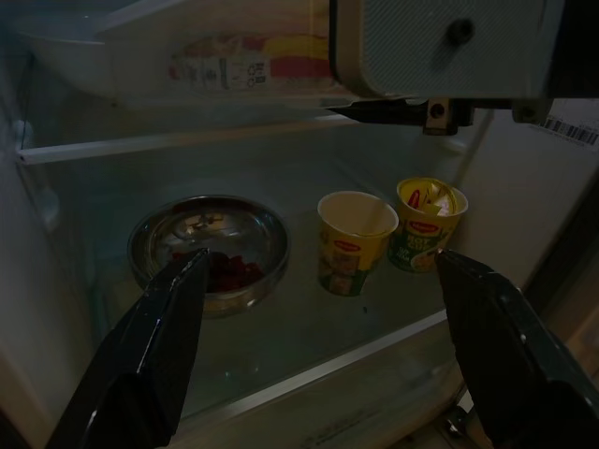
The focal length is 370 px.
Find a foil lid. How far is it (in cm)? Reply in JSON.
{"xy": [427, 197], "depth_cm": 46.1}
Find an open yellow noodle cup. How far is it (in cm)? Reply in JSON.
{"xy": [356, 238], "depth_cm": 37.5}
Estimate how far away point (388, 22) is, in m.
0.075
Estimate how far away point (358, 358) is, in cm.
35.4
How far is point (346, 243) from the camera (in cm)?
38.1
